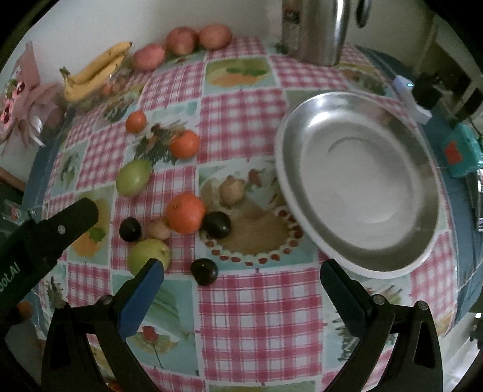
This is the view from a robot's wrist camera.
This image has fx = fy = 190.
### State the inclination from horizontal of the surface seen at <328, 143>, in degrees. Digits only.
3

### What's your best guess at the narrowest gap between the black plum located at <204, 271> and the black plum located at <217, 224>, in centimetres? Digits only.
2.1

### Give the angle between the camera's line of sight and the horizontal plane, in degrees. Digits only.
70

